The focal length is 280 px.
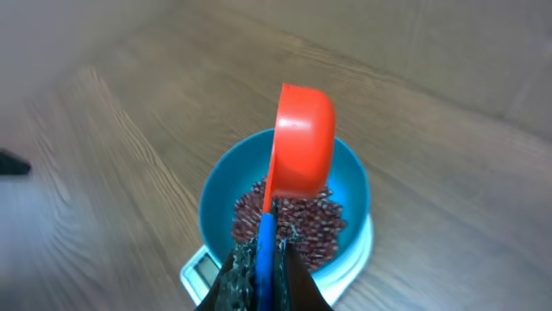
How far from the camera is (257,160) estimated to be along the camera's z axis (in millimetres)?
341

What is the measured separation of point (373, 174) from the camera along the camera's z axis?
0.37 meters

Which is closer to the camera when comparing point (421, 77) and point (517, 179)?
point (517, 179)

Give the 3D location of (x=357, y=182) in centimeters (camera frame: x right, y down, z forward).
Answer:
(8.3, 2.8, 27.7)

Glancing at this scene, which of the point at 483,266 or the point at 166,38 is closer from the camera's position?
the point at 483,266

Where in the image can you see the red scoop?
(302, 148)

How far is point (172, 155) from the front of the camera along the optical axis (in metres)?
0.48

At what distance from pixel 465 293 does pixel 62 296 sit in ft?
1.61

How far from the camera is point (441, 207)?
1.068 ft

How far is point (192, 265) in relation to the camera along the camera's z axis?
0.34 meters

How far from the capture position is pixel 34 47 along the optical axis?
708 mm

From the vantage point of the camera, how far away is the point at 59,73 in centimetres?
76.7

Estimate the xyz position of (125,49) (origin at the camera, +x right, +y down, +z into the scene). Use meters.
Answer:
(-0.415, -0.293, 0.778)

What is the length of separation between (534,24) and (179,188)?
0.48 metres

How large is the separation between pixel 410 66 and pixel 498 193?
22.0cm

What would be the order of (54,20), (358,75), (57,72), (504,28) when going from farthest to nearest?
(57,72) → (54,20) → (358,75) → (504,28)

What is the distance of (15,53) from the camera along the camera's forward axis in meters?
0.69

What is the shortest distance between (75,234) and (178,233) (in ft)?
0.60
